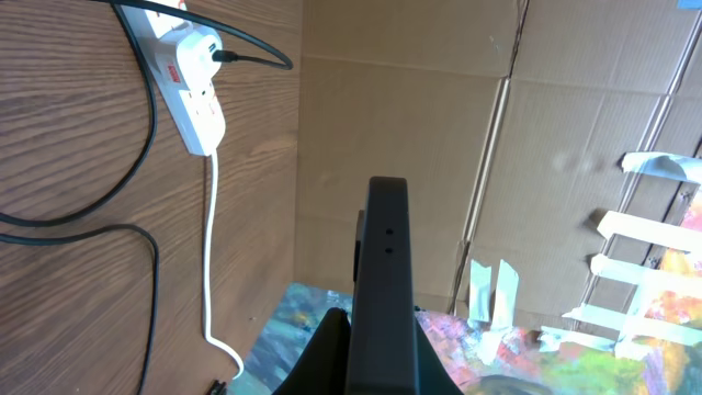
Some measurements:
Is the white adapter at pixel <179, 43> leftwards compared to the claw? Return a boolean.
true
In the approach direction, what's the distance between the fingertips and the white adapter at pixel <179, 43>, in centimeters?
about 28.0 cm
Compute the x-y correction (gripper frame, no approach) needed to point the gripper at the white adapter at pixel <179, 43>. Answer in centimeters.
left by 15.8 cm / up by 5.7 cm
